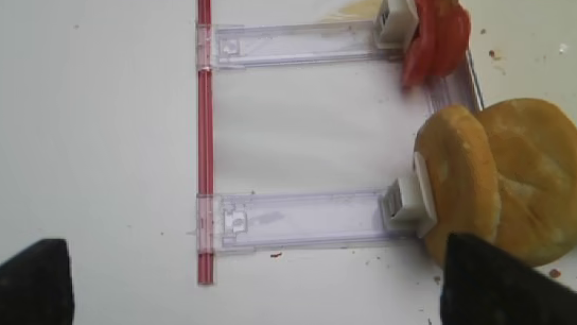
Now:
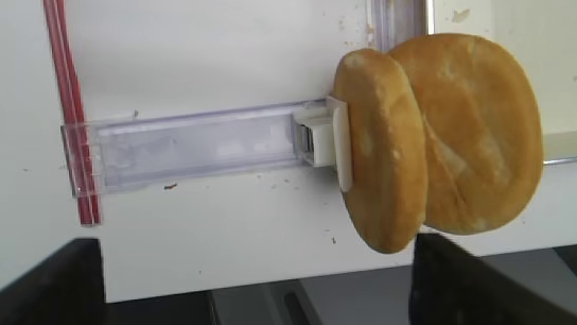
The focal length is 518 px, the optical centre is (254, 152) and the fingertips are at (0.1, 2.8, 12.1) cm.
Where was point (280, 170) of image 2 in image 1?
[372, 247]
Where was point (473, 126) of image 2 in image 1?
[530, 154]
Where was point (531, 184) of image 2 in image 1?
out of view
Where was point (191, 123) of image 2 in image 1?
[296, 201]
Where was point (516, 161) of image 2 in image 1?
[571, 167]
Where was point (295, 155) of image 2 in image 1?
[384, 231]
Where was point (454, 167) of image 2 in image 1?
[523, 195]
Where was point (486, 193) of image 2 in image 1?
[555, 203]
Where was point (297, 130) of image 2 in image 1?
[384, 204]
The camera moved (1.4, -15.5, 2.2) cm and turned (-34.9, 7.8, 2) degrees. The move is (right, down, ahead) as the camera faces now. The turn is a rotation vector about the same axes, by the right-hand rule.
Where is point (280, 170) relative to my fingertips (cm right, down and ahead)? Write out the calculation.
Match in image 1: (372, 247)
Lens distortion: small
Corrected for the turn = (372, 247) rotated by (34.9, -7.8, -2) degrees = (302, -86)
Shift in y = -86 - 170 = -256 px
Pixels from centre = -86 - 152 = -238 px
Depth = (focal length · move down - pixels from centre · move ahead) / shift = (518 · (-15.5) - (-238) · 2.2) / (-256) = (-8029 - (-523.6)) / (-256) = -7505.4 / (-256) = 29.3 cm
Right of the camera = (x - centre x) · depth / focal length = (280 - 254) · 29.3 / 518 = 1.5 cm
Down from the camera = (y - centre y) · depth / focal length = (170 - 152) · 29.3 / 518 = 1.0 cm
From the fingertips = (right, down, depth) - fingertips = (1.5, 1.0, 29.3) - (0.1, 2.8, 12.1) = (1.4, -1.8, 17.2) cm
Between the fingers? no
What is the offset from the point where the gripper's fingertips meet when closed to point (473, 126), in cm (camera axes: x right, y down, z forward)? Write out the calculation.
Match in image 1: (530, 154)
Lens distortion: small
Corrected for the turn = (530, 154) rotated by (34.9, -7.8, -2) degrees = (485, -205)
Shift in y = -205 - 126 = -331 px
Pixels from centre = -205 - 152 = -357 px
Depth = (focal length · move down - pixels from centre · move ahead) / shift = (518 · (-15.5) - (-357) · 2.2) / (-331) = (-8029 - (-785.4)) / (-331) = -7243.6 / (-331) = 21.9 cm
Right of the camera = (x - centre x) · depth / focal length = (473 - 254) · 21.9 / 518 = 9.3 cm
Down from the camera = (y - centre y) · depth / focal length = (126 - 152) · 21.9 / 518 = -1.1 cm
From the fingertips = (right, down, depth) - fingertips = (9.3, -1.1, 21.9) - (0.1, 2.8, 12.1) = (9.2, -3.9, 9.8) cm
Between the fingers? no
